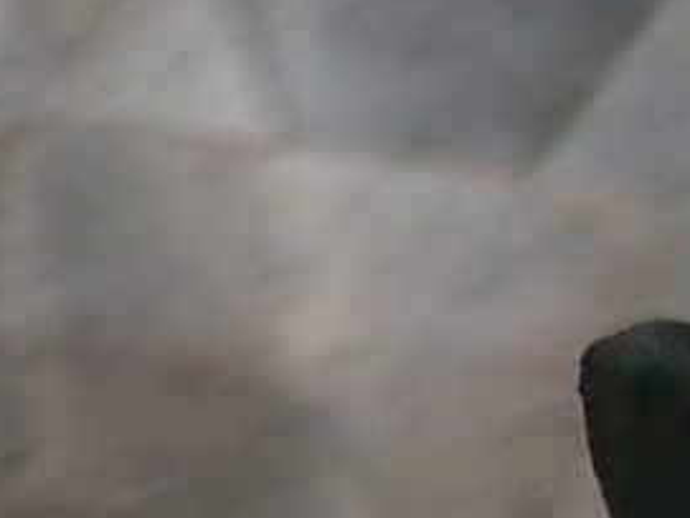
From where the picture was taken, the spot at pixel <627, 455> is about 4 inches away.
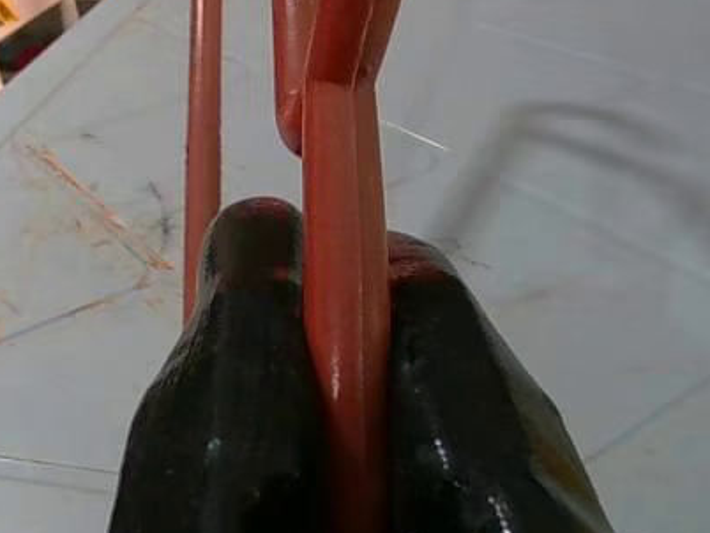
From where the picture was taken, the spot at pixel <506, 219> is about 9 inches away.
